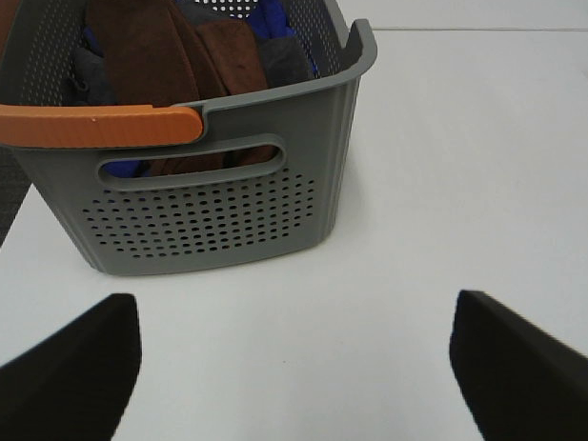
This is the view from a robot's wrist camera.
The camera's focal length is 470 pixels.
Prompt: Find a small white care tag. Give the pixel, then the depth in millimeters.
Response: The camera can't see the small white care tag from here.

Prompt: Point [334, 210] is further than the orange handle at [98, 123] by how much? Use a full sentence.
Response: The extra depth of point [334, 210] over the orange handle at [98, 123] is 158 mm.

